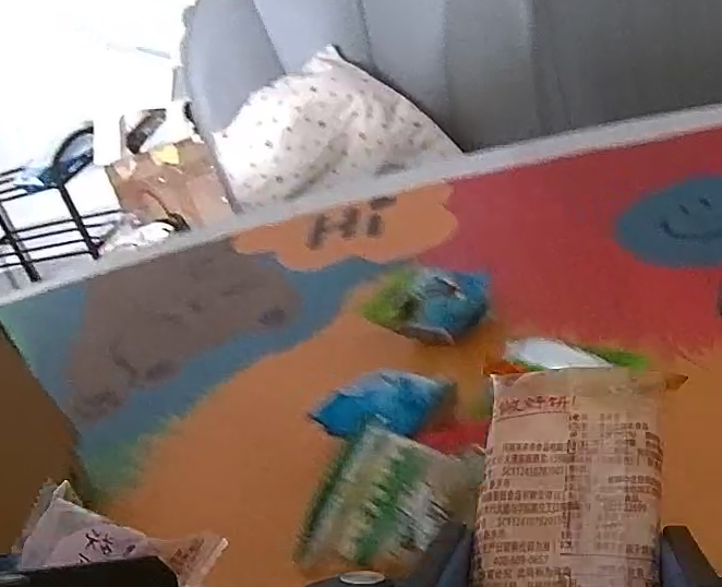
farther item, pixel 539,272 vs pixel 586,68:
pixel 586,68
distance camera to pixel 129,26 (centimeters):
204.7
pixel 506,426-to-pixel 55,119 depth gap (centimeters):
209.3
estimated depth of pixel 252,390 (centimeters):
41.0
pixel 419,117 depth from viewpoint (centimeters):
103.3
distance between pixel 586,68 and pixel 129,26 (centimeters):
119.7
